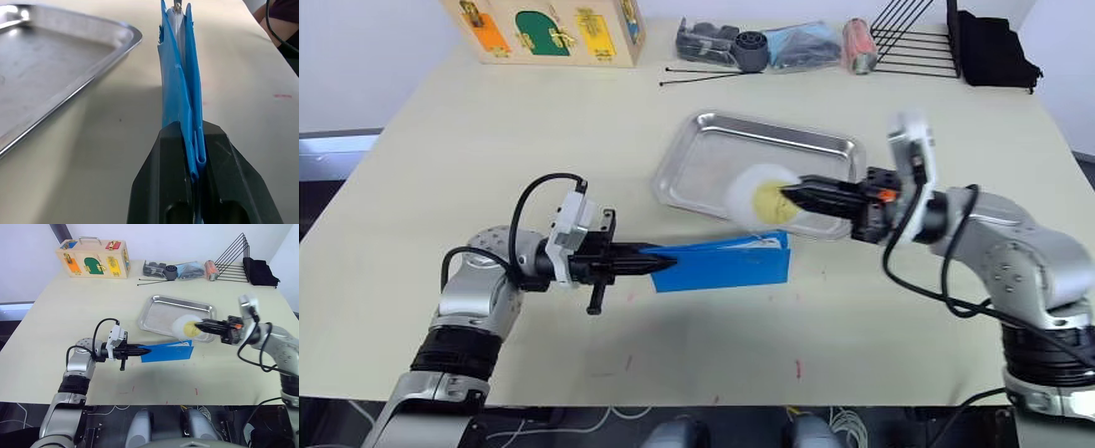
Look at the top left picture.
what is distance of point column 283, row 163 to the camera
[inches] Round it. 7in.
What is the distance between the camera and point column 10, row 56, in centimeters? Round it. 28cm.
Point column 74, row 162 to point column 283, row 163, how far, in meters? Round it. 0.15m.
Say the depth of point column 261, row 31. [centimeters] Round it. 42cm.
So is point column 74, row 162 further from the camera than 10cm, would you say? Yes.
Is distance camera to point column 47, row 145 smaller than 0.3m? Yes.
